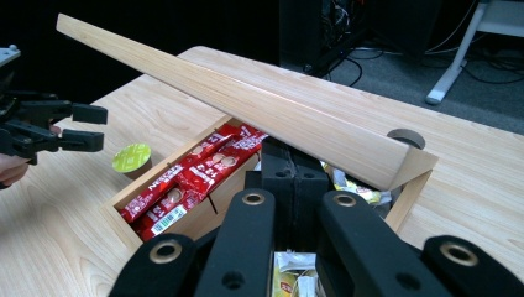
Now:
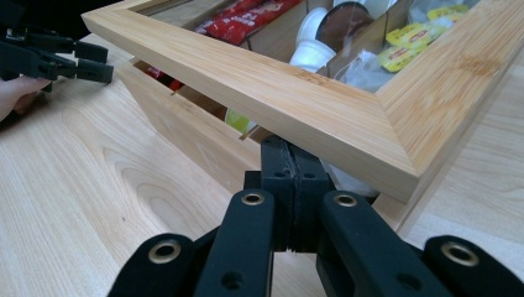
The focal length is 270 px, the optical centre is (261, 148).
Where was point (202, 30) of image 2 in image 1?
[172, 177]
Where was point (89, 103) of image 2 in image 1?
[69, 201]
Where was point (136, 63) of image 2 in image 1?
[116, 204]
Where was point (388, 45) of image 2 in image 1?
hidden
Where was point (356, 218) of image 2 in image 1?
on the gripper
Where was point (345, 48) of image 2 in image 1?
hidden
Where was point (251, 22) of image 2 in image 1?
[212, 181]
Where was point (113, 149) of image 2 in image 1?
[89, 259]
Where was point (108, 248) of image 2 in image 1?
out of view
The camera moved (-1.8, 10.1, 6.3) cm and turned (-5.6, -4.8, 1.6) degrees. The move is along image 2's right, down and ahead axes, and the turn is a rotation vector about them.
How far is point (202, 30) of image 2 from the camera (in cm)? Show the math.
Same point in image 1: (172, 177)
Lens distortion: small
With the camera's turn undone = (172, 177) rotated by (5.6, 4.8, -1.6) degrees = (197, 152)
Parallax in y = 152 - 30 = 122 px
Pixels from centre = 152 - 148 = 4 px
Depth = (focal length * move down - pixels from centre * move ahead) / parallax = (270 * 10.1 - 4 * 6.3) / 122 = (2727 - 25.2) / 122 = 2701.8 / 122 = 22.1 cm
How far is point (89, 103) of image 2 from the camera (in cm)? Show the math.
Same point in image 1: (69, 201)
Lens distortion: small
With the camera's turn undone = (69, 201) rotated by (5.6, 4.8, -1.6) degrees = (105, 177)
Parallax in y = 177 - 103 = 74 px
Pixels from centre = 177 - 148 = 29 px
Depth = (focal length * move down - pixels from centre * move ahead) / parallax = (270 * 10.1 - 29 * 6.3) / 74 = (2727 - 182.7) / 74 = 2544.3 / 74 = 34.4 cm
